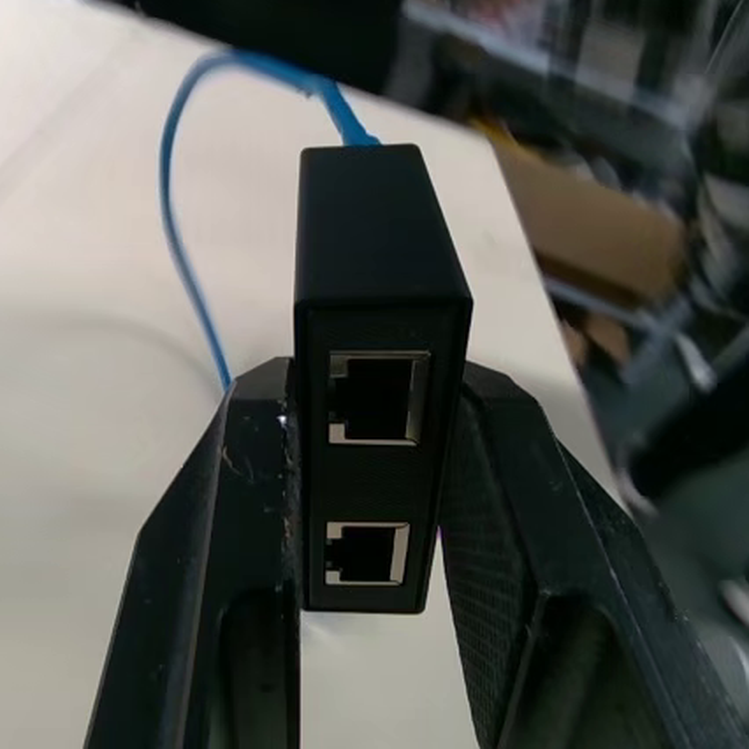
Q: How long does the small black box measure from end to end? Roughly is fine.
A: Approx. 7 cm.
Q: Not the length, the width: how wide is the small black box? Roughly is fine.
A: Approx. 2 cm.
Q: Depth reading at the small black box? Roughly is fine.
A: Approx. 8 cm.
